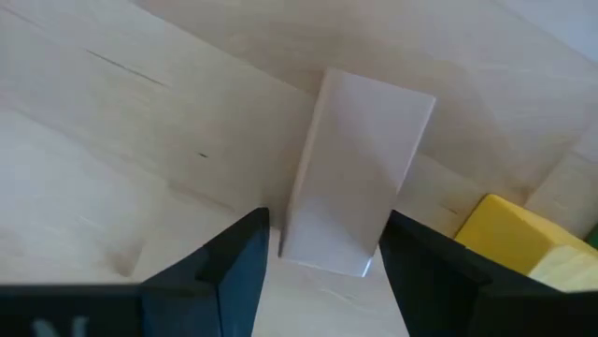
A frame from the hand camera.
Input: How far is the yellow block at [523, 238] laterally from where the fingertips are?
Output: Right by 5 cm.
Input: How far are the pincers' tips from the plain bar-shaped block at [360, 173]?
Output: 3 cm.
